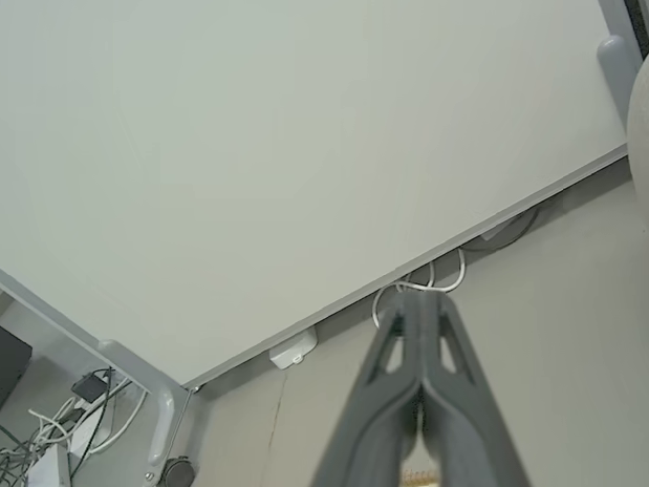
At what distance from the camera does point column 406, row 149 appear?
752 mm.
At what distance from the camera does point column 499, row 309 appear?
757 mm.
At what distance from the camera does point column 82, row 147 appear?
790 mm.
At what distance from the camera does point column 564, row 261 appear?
739 mm.
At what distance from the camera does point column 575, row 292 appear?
684 mm.
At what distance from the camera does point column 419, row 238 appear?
836 mm.
